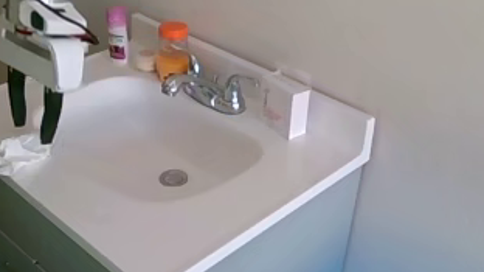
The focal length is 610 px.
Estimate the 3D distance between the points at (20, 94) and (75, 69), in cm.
15.8
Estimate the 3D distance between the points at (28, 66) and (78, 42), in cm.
9.9
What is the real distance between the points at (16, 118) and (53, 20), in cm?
21.9
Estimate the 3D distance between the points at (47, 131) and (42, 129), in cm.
0.7
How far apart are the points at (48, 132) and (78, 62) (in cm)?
13.0
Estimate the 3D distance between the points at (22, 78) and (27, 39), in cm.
8.3
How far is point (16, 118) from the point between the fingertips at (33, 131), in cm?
4.2
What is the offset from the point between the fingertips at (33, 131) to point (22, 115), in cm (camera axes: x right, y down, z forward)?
-2.5, -2.7, 2.1
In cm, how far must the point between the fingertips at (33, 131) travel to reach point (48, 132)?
5.1
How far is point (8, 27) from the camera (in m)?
0.932
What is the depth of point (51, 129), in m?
0.933
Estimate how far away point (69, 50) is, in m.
0.853
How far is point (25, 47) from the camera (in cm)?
90.6
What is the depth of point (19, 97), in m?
0.974
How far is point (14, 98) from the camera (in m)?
0.970
